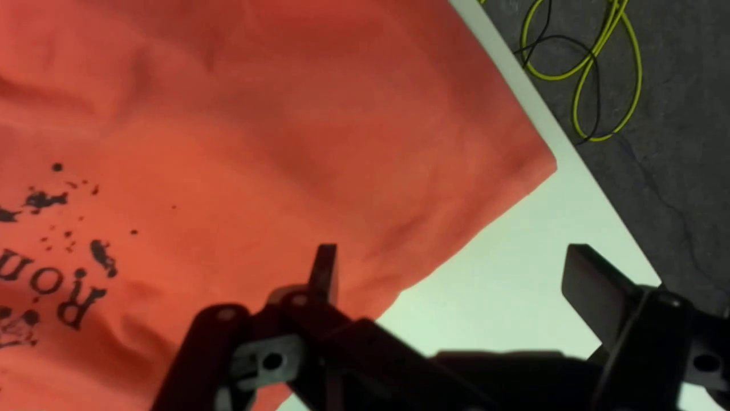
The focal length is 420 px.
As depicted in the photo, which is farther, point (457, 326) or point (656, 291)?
point (457, 326)

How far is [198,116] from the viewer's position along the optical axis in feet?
0.537

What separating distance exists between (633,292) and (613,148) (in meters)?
1.274

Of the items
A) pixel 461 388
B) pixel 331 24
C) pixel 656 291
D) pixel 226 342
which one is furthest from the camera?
pixel 331 24

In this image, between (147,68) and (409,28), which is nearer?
(147,68)

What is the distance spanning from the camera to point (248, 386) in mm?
108

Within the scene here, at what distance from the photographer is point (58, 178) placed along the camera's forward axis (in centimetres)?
15.9

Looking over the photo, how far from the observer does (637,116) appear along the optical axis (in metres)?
1.193

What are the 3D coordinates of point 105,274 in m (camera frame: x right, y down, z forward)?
(-0.112, 0.029, 0.180)

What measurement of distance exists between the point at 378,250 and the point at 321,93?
0.084 m

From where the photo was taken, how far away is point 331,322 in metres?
0.103

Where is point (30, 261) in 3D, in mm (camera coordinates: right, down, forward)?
(-133, 21, 165)

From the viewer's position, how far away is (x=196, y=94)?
6.23 inches

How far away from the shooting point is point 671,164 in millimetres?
1288

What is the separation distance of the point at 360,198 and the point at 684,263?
170.3 cm

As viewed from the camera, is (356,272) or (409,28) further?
(356,272)

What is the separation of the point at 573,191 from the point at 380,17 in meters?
0.149

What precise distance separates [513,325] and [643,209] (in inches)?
51.98

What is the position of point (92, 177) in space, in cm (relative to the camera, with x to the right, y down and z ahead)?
(-10.8, -1.2, 16.5)

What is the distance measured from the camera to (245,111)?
0.171 m

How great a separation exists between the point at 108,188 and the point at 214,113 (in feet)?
0.174

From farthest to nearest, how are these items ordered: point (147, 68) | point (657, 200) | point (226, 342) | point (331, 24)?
point (657, 200) > point (331, 24) > point (147, 68) > point (226, 342)

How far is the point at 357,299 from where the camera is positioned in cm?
22.2
